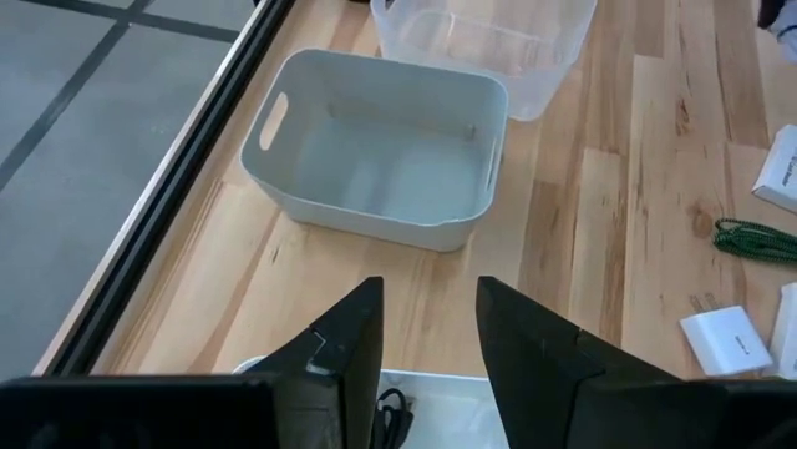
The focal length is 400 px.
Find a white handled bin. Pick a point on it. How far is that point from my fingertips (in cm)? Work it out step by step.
Where the fingertips would meet: at (439, 298), depth: about 11.0 cm
White handled bin: at (375, 167), depth: about 38.9 cm
Forward = object depth - fingertip depth = 38.9 - 11.0 = 27.9 cm
Right of the fingertips: about -3.5 cm
Down from the fingertips: about -7.7 cm
Distance = sqrt(forward^2 + right^2 + down^2) = sqrt(27.9^2 + (-3.5)^2 + (-7.7)^2) = 29.2 cm
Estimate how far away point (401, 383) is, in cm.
30.4
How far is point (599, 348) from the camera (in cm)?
6.7
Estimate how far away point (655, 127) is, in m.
0.406
